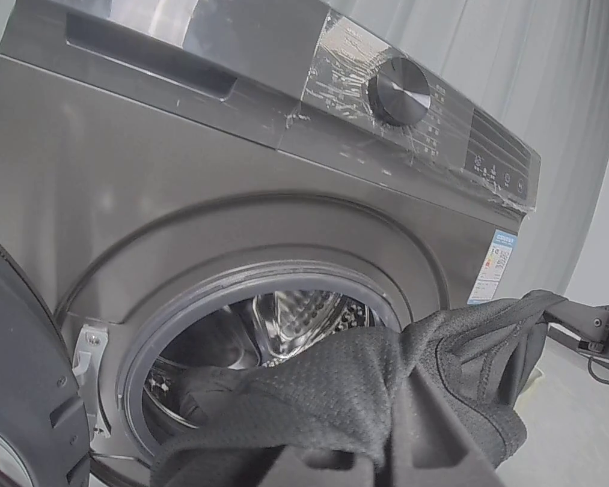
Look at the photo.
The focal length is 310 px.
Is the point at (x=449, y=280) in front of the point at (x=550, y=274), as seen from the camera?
Yes.
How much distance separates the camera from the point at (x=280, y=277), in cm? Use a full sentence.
The camera sees the point at (x=280, y=277) at a depth of 27.5 cm.
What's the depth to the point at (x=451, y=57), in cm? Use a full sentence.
From the lens, the point at (x=451, y=57) is about 83.5 cm away.
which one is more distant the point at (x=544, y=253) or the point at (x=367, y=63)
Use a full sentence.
Of the point at (x=544, y=253) and the point at (x=367, y=63), the camera is farther from the point at (x=544, y=253).
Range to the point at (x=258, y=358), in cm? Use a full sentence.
The point at (x=258, y=358) appears at a camera distance of 67.6 cm.
